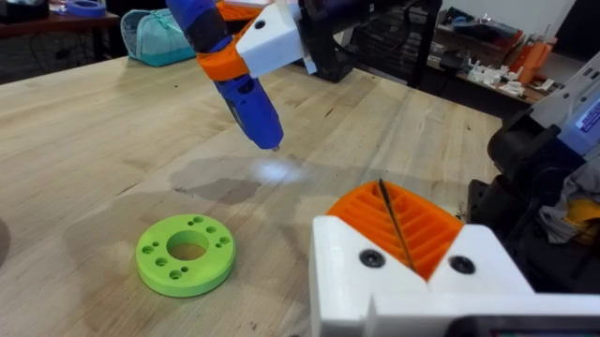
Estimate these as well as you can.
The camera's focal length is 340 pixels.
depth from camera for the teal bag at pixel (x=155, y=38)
Roughly 63.6 cm
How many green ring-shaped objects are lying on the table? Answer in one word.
One
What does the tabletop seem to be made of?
Light-coloured wood
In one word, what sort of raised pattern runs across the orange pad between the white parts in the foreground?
Ridges
